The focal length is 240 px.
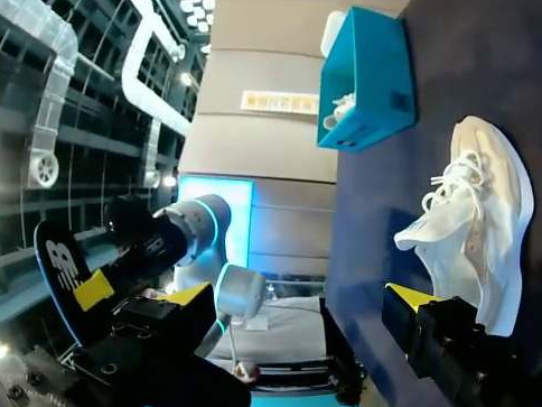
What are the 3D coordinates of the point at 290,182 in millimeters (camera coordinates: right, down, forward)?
(173, -189, 2084)

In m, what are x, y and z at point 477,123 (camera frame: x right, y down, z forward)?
(0.243, -0.097, 0.188)

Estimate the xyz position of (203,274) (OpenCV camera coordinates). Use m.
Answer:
(-0.132, 0.134, 0.425)

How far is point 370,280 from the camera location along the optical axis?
1.908ft

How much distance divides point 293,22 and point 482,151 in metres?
2.43

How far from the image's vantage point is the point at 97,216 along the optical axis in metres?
4.72

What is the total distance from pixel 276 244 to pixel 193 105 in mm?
5692

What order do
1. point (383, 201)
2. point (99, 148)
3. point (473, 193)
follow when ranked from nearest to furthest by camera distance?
point (473, 193) → point (383, 201) → point (99, 148)

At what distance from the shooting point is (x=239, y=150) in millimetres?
2124

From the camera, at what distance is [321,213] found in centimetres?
209.1

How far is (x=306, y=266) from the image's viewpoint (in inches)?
85.02

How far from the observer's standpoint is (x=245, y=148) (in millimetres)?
2134

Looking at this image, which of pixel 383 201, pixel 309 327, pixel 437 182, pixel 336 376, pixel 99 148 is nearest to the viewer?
pixel 437 182

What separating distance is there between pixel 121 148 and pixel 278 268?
522.5 cm

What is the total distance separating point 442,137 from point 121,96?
19.798ft

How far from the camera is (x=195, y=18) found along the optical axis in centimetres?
459.4

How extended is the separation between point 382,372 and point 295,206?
1.71m

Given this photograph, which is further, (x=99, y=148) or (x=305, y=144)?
(x=99, y=148)

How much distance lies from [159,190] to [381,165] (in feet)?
22.60

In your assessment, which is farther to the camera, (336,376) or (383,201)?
(336,376)

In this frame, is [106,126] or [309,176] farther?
[106,126]

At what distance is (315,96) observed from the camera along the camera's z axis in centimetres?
222.3

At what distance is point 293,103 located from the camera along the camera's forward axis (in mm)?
2226
